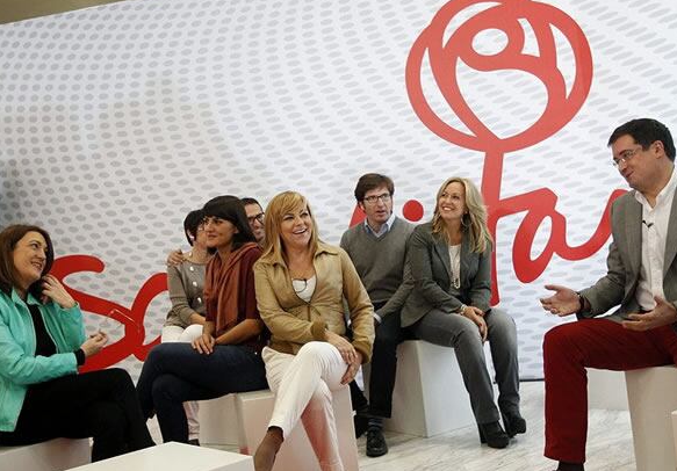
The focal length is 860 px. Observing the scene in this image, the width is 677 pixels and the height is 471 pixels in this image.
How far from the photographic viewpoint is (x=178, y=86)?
6.47 metres

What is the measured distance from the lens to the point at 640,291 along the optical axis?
3425 mm

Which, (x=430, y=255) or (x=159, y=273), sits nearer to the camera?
(x=430, y=255)

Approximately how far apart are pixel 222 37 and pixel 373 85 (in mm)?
1221

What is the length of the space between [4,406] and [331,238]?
3148 millimetres

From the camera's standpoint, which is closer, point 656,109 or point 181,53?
point 656,109

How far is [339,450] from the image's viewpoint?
355 centimetres

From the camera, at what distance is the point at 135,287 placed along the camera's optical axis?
21.2 ft

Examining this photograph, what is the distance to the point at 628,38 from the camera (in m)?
5.56

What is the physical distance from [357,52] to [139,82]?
1.68m

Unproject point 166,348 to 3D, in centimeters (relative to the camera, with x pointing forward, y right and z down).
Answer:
(390, -78, 51)

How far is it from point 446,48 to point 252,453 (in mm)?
3440

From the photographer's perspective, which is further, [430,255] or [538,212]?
[538,212]

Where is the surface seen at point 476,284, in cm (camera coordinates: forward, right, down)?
(474, 76, 27)

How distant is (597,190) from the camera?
5605 mm

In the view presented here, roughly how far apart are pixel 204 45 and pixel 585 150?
9.39 feet

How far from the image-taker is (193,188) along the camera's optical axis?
21.0 ft

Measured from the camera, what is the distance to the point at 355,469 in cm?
360

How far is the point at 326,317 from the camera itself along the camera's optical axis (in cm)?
374

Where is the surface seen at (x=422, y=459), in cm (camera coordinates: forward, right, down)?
(408, 40, 106)

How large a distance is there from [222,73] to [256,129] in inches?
19.7
